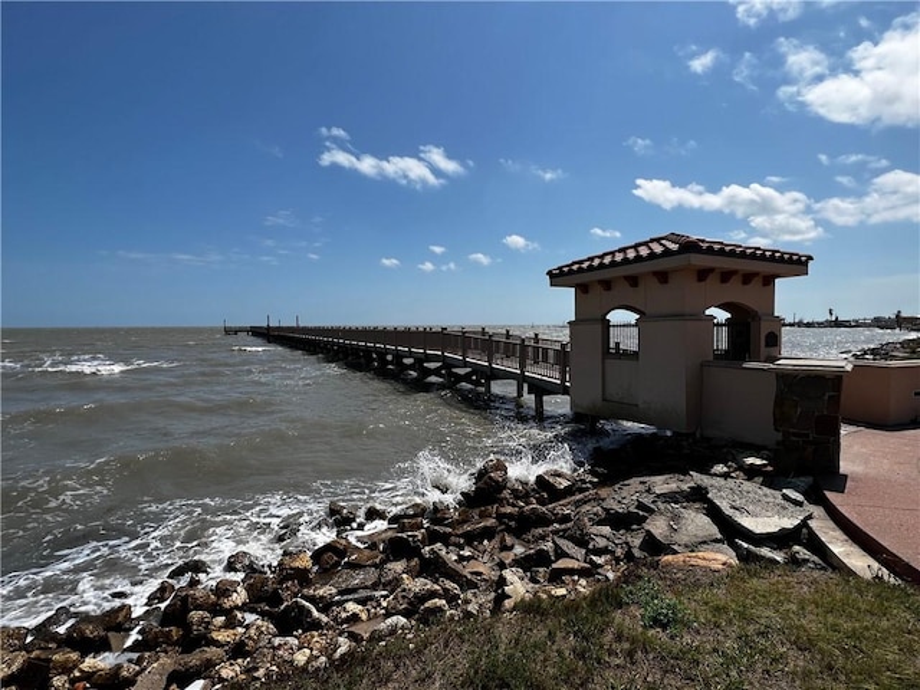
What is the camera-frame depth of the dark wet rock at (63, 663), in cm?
488.7
